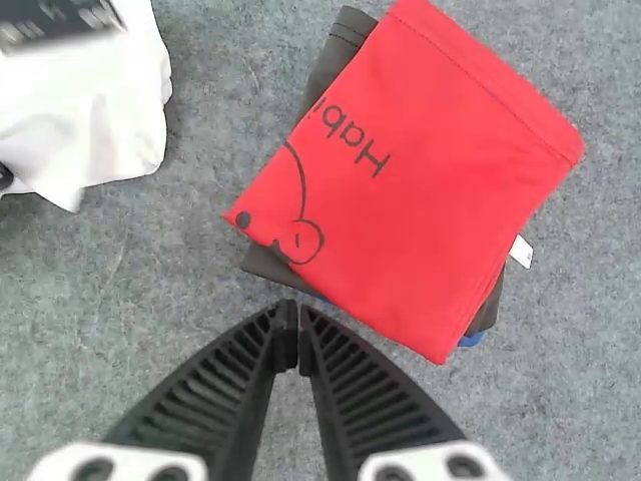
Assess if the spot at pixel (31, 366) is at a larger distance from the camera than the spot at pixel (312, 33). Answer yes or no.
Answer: no
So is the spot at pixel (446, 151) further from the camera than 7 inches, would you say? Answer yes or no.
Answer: yes
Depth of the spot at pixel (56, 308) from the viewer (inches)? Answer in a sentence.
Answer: Measured from the camera, the spot at pixel (56, 308) is 10.6 inches away.
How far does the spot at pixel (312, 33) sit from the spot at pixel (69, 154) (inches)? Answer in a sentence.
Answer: Between the spot at pixel (69, 154) and the spot at pixel (312, 33), the distance is 7.0 inches.
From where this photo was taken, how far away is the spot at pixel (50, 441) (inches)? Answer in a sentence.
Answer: Judging by eye, the spot at pixel (50, 441) is 10.3 inches from the camera.
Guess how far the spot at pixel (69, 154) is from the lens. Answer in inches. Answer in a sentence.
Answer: Along the camera's viewing axis, the spot at pixel (69, 154) is 10.3 inches out.
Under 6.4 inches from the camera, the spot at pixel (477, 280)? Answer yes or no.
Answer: no
